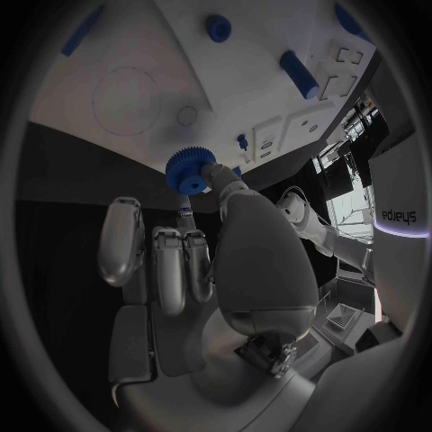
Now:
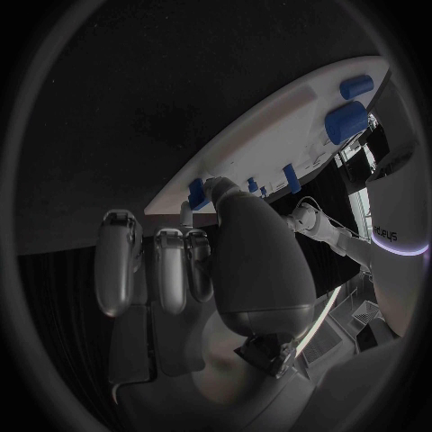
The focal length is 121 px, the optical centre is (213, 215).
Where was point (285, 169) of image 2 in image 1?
[286, 57]
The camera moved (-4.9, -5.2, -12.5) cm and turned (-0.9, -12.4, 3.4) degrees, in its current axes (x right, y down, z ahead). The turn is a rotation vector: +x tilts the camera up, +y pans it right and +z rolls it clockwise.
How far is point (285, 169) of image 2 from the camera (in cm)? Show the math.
In image 1: (286, 57)
Lens distortion: too large to triangulate
Depth ≈ 16.4 cm
